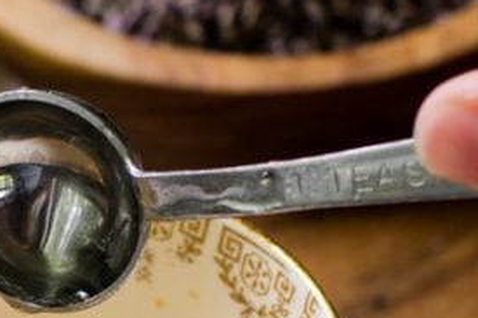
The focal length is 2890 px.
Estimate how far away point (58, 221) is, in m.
0.42
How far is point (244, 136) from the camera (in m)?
0.55
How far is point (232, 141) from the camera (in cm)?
55.0
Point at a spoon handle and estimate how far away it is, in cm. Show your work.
Position in the image: (298, 183)
Opposite edges: (141, 193), (475, 190)
Size in pixels = √((475 - 141)² + (193 - 190)²) = 334 px
Physical size ≈ 4.6 cm
Depth = focal length × physical size / size in pixels = 2890 × 4.6 / 334 = 39.8 cm
